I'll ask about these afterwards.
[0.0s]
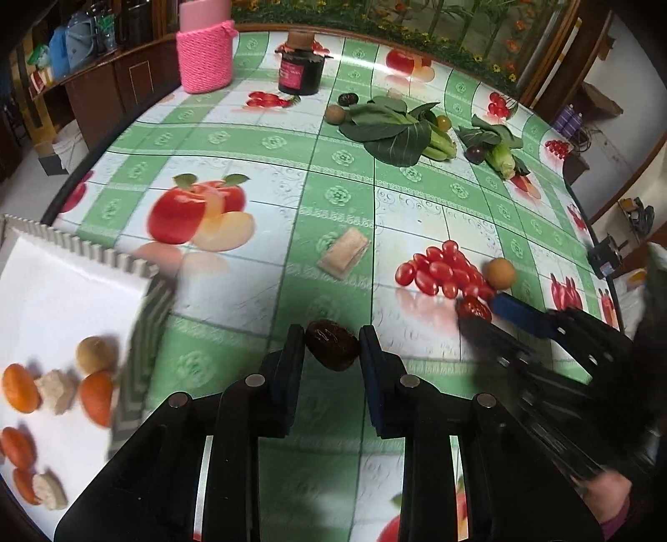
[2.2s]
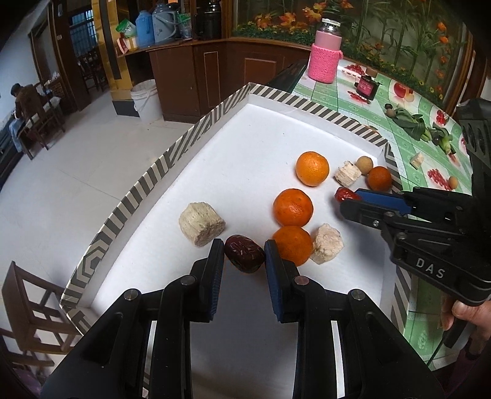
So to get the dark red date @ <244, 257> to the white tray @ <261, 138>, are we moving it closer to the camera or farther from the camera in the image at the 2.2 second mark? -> farther
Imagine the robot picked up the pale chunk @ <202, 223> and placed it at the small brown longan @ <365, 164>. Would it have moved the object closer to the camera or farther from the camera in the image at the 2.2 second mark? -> farther
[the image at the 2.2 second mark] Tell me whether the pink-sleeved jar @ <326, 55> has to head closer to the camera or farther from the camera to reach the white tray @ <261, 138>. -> closer
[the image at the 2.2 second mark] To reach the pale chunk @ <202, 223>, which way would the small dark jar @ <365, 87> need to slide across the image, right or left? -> left
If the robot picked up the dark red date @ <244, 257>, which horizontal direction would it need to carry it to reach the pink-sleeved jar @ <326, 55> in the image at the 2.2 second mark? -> right
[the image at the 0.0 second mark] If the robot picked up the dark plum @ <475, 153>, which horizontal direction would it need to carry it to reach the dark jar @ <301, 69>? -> left
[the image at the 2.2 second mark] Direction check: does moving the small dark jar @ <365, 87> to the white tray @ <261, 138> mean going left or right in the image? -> left
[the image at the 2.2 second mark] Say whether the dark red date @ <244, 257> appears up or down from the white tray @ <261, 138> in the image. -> down
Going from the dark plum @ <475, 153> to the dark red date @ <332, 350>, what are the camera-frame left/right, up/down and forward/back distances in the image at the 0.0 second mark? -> 18.9 centimetres left, 19.1 centimetres down, 15.9 centimetres back
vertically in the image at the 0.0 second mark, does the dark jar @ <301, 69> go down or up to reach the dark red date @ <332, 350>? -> down
